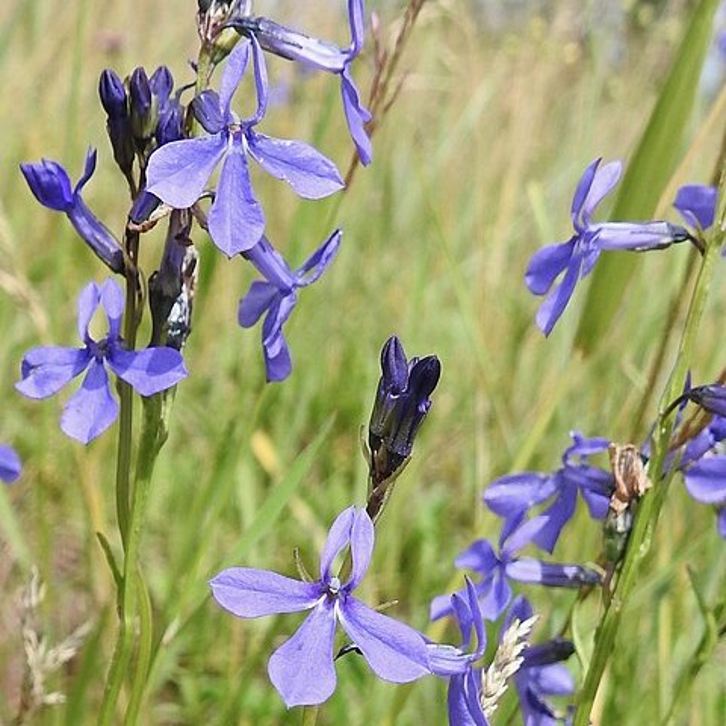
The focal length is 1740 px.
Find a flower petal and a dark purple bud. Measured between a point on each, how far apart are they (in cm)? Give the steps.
Flower petal: pixel (262, 592), depth ~ 12.6 cm
Dark purple bud: pixel (400, 407), depth ~ 13.7 cm
Offset in the image plane ~ 1.7 cm
Depth offset = 13.7 - 12.6 = 1.1 cm
Distance = sqrt(offset in the image plane**2 + depth offset**2) = sqrt(1.7**2 + 1.1**2) = 2.0 cm
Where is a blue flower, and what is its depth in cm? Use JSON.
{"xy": [232, 150], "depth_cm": 14.2}
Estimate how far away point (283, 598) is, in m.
0.127
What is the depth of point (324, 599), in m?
0.130
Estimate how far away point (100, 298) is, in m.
0.147
